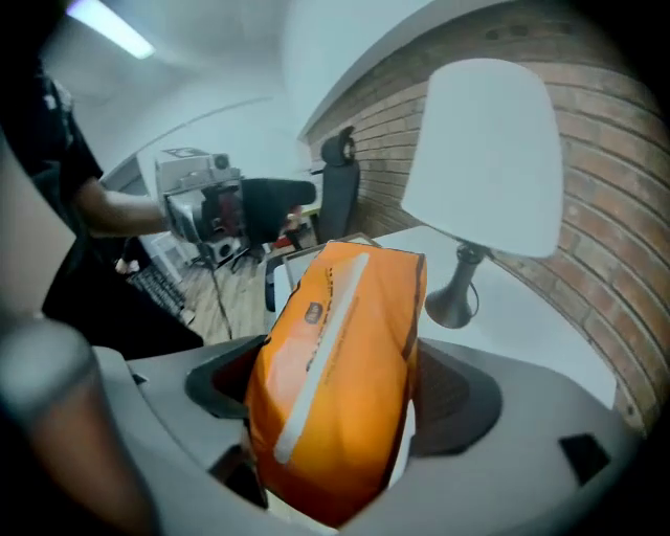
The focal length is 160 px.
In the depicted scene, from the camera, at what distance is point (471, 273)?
0.688 ft

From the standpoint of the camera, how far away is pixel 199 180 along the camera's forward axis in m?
0.127

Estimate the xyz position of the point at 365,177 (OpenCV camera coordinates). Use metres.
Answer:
(0.184, -0.547, 0.916)

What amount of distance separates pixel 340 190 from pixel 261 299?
1.285 metres

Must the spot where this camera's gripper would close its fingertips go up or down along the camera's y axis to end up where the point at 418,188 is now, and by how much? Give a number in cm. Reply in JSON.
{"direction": "up", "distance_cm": 14.2}

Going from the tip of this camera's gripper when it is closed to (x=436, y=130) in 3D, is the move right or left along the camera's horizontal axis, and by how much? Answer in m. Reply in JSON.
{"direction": "right", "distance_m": 0.111}

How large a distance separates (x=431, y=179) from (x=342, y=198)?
597 mm

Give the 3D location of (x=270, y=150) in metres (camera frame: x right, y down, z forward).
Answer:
(-0.966, -1.676, 1.935)

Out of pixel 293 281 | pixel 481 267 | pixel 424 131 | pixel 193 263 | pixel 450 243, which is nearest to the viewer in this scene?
pixel 424 131

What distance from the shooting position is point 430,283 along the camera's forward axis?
34.6cm

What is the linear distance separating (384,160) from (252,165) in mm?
2179

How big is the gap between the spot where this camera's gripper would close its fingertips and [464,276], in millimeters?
245

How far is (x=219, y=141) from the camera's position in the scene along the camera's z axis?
1615 mm

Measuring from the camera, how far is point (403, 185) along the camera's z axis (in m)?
0.645

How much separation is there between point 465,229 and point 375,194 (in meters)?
0.872

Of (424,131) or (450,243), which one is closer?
(424,131)

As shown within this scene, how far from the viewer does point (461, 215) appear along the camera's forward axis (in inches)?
4.62

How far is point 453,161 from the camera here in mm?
111

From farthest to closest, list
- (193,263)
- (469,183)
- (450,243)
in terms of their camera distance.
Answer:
(193,263)
(450,243)
(469,183)

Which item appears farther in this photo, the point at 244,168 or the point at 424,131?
the point at 244,168

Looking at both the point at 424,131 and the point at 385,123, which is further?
the point at 385,123

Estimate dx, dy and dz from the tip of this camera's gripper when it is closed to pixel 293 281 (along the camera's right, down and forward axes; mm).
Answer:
(-70, -23, 171)

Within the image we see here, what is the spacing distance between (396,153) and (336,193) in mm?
338

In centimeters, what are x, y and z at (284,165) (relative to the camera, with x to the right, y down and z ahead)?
(-79.7, -150.2, 213.0)

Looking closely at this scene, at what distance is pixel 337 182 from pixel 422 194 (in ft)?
2.222

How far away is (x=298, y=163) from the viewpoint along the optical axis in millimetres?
2115

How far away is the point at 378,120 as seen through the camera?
0.603 m
